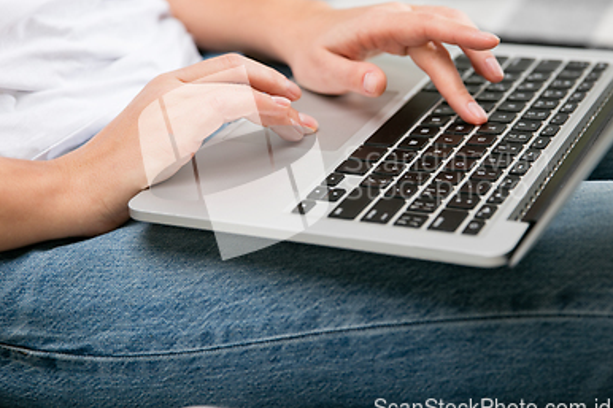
- The spacebar key at [404, 119] to the laptop keyboard at [456, 151], how far, in centimetres?
= 6.0
- Please tell me the depth of the laptop keyboard as seen from the camera. Answer in centimetres.
= 65.7
- distance from camera to the spacebar key at [404, 119], in centimetres?
= 70.6
